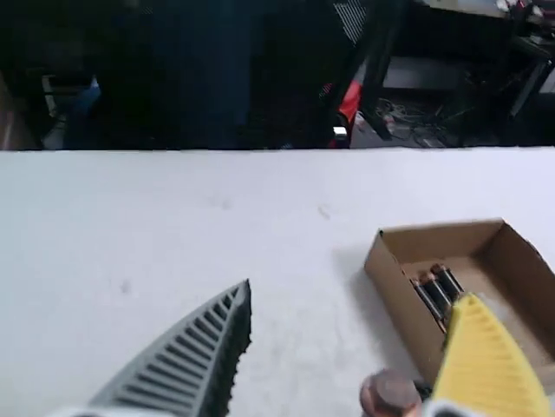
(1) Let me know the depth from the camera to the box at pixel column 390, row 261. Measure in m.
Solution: 0.341 metres
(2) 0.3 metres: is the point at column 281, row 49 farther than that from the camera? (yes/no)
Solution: yes
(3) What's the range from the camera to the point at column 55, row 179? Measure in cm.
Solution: 41.6 centimetres
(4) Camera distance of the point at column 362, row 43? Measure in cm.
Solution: 63.4 centimetres
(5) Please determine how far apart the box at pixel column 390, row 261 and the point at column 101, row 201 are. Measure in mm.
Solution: 290 millimetres
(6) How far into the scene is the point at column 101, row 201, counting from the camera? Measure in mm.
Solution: 401 millimetres
